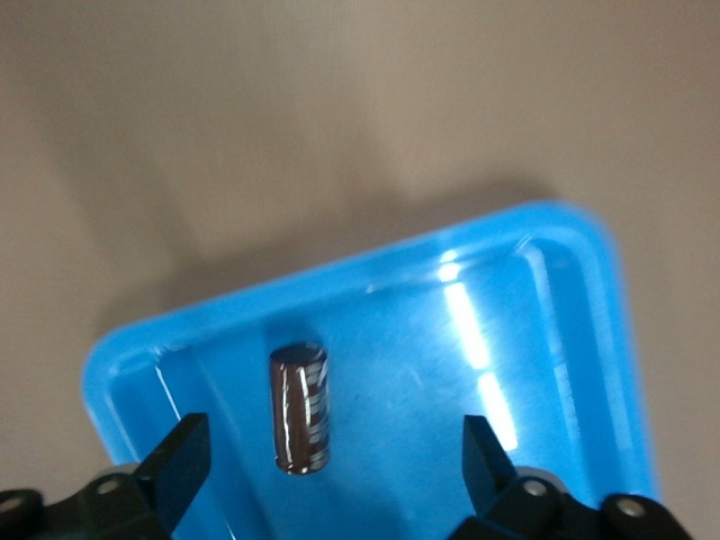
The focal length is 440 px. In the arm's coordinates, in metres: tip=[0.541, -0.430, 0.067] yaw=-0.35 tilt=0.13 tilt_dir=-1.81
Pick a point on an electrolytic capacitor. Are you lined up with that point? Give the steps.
Electrolytic capacitor: pixel (299, 407)
Where the gripper would land: (342, 361)
Error right in the picture ~ -0.021 m
Error up in the picture ~ -0.013 m
Picture right, in the arm's axes = (cos(yaw), sin(yaw)) = (cos(-0.35), sin(-0.35)) = (0.939, -0.343)
Picture up, in the arm's axes = (-sin(yaw), cos(yaw)) = (0.343, 0.939)
Move = error right * picture right + error up * picture up = -0.021 * (0.939, -0.343) + (-0.013) * (0.343, 0.939) = (-0.024, -0.005) m
New position = tip + move = (0.541, -0.430) + (-0.024, -0.005) = (0.517, -0.435) m
Distance to move = sqrt((-0.024)**2 + (-0.005)**2) = 0.025 m
Lined up (within 0.02 m)? 0.025 >= 0.02, so no
